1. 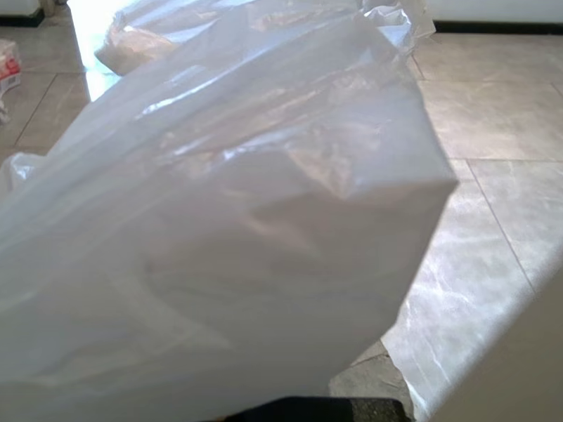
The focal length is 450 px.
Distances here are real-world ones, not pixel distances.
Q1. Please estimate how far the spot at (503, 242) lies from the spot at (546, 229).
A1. 12 cm

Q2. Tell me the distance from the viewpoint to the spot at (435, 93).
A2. 151 cm

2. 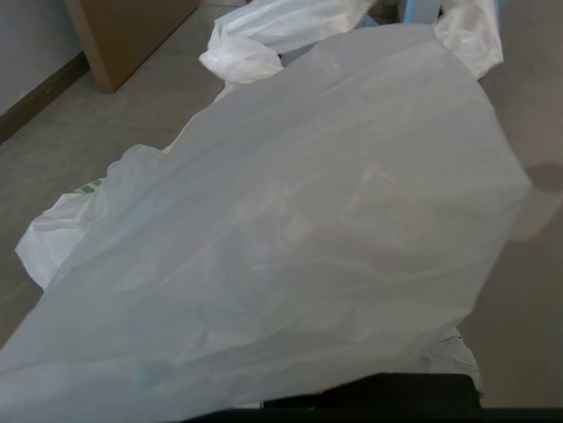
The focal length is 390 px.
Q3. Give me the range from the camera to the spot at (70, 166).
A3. 123 cm

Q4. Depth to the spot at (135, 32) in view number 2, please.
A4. 163 cm

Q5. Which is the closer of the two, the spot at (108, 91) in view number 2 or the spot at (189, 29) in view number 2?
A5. the spot at (108, 91) in view number 2

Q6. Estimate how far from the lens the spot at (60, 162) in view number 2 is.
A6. 125 cm

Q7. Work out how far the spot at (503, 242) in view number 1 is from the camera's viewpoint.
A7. 107 cm

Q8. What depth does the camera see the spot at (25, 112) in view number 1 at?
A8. 127 cm

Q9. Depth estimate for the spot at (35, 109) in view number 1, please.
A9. 128 cm

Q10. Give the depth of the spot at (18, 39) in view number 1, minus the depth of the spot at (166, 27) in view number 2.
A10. -29 cm

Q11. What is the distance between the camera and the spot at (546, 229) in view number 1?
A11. 111 cm

